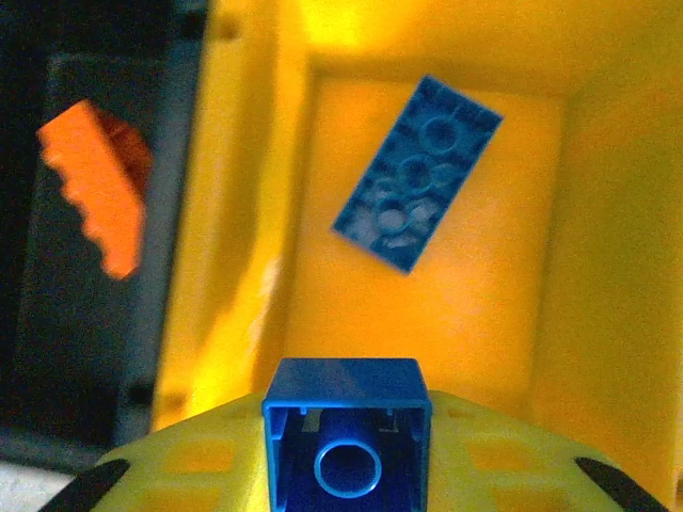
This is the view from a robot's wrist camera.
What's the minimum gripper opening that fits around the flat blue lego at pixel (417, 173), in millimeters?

31 millimeters

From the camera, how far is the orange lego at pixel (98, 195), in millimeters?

148 millimeters

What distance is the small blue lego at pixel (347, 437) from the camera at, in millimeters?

82 millimeters

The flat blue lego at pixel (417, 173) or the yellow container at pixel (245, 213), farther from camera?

the flat blue lego

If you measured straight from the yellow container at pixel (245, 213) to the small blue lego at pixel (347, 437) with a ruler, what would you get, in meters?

0.06 meters

